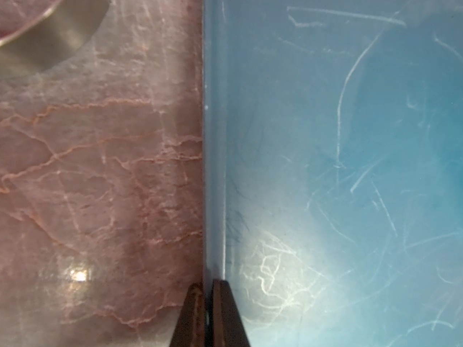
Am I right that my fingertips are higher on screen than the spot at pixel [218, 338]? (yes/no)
Yes.
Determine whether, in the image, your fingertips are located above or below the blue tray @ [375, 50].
The fingertips appear below the blue tray @ [375, 50] in the image.
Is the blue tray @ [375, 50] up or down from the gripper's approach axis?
Go up.
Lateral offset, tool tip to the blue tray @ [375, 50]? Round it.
Just about 7 cm right.
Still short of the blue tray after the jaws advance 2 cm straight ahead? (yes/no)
yes
